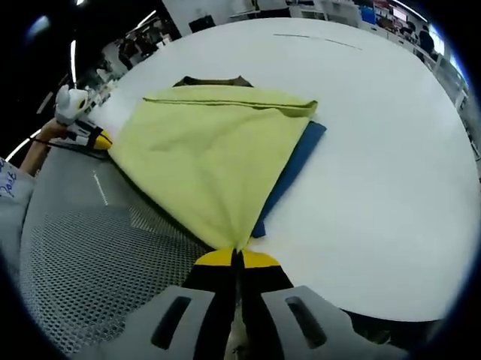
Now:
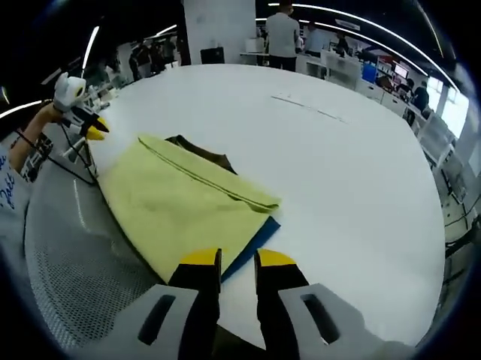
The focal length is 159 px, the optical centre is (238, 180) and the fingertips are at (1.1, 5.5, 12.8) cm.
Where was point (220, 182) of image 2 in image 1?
[241, 98]
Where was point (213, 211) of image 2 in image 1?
[239, 125]
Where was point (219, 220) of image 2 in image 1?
[249, 131]
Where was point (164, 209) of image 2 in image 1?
[180, 144]
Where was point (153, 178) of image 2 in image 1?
[164, 120]
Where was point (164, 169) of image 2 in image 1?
[174, 111]
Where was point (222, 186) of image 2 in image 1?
[243, 101]
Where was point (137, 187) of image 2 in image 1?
[147, 136]
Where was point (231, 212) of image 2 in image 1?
[261, 121]
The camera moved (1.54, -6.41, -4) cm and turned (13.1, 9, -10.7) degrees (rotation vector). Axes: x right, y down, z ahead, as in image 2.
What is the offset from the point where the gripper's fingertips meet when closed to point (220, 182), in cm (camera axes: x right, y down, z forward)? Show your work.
Match in image 1: (241, 98)
Lens distortion: too large to triangulate
Estimated depth: about 24.6 cm
Right of the camera = (x - centre x) * depth / focal length = (220 - 238) * 24.6 / 159 = -2.8 cm
Down from the camera = (y - centre y) * depth / focal length = (182 - 180) * 24.6 / 159 = 0.3 cm
From the fingertips = (right, down, depth) - fingertips = (-2.8, 0.3, 24.6) - (1.1, 5.5, 12.8) = (-3.9, -5.2, 11.8) cm
Between the fingers? no
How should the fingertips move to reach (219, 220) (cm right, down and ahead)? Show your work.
Match in image 1: (249, 131)
Lens distortion: small
Corrected for the turn = (249, 131) rotated by (-13.1, -9, 10.7) degrees = (229, 169)
Disparity in y = 169 - 220 = -51 px
Pixels from centre = 169 - 180 = -11 px
Depth = (focal length * move down - pixels from centre * move ahead) / disparity = (159 * (-6.41) - (-11) * (-4)) / (-51) = (-1019.19 - 44) / (-51) = -1063.19 / (-51) = 20.8 cm
Right of the camera = (x - centre x) * depth / focal length = (219 - 238) * 20.8 / 159 = -2.5 cm
Down from the camera = (y - centre y) * depth / focal length = (220 - 180) * 20.8 / 159 = 5.2 cm
From the fingertips = (right, down, depth) - fingertips = (-2.5, 5.2, 20.8) - (1.1, 5.5, 12.8) = (-3.6, -0.3, 8.0) cm
Between the fingers? no
